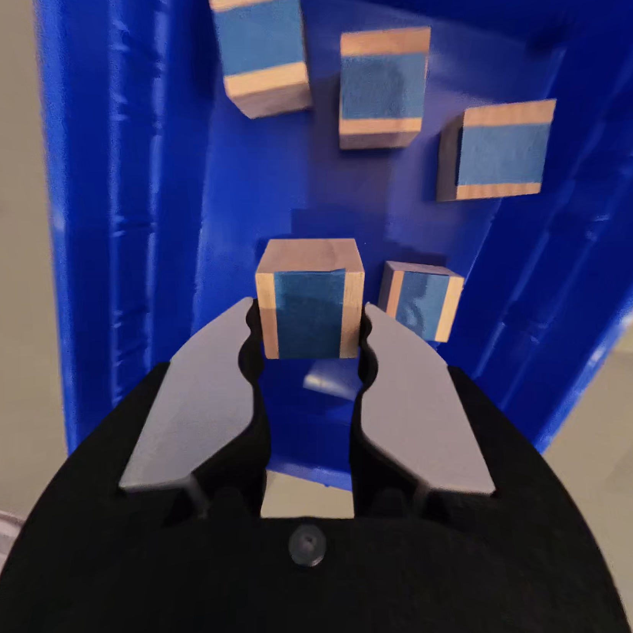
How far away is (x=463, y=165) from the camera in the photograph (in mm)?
155

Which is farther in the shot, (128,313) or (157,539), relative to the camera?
(128,313)

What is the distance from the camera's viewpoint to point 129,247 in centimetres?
15.4

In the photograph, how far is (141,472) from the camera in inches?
2.36

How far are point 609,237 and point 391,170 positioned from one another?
11.4cm

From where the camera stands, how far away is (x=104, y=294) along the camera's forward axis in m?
0.145

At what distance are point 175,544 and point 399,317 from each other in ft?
0.513

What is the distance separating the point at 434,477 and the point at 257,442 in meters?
0.039

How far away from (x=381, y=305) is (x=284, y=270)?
0.344 feet

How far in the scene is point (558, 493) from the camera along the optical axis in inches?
2.36

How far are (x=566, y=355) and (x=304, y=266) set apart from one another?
4.42 inches

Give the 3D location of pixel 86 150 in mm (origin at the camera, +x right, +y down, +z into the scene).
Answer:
(-89, -63, 120)

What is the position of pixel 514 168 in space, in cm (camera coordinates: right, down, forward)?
(9.5, -7.0, 15.4)

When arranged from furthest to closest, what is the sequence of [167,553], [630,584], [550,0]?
1. [630,584]
2. [550,0]
3. [167,553]

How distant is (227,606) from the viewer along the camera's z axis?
0.040m

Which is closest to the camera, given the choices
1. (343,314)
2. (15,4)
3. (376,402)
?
(376,402)

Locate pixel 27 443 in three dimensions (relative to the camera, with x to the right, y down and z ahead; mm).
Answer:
(-285, 126, 292)

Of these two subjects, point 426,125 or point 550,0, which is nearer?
point 550,0

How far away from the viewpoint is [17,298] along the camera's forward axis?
0.798 ft

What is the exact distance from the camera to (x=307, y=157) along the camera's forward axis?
19.6cm

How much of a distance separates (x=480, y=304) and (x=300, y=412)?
0.156 metres

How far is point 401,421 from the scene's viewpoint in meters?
0.074

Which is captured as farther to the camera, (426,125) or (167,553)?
(426,125)
